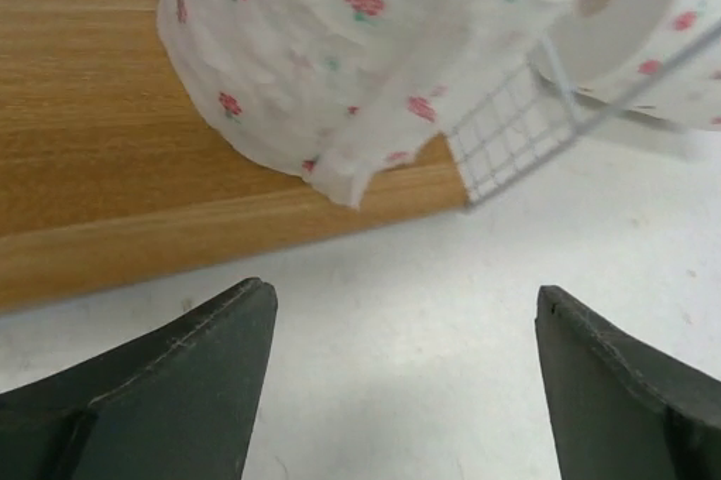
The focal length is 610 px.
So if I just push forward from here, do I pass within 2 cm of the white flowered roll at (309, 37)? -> No.
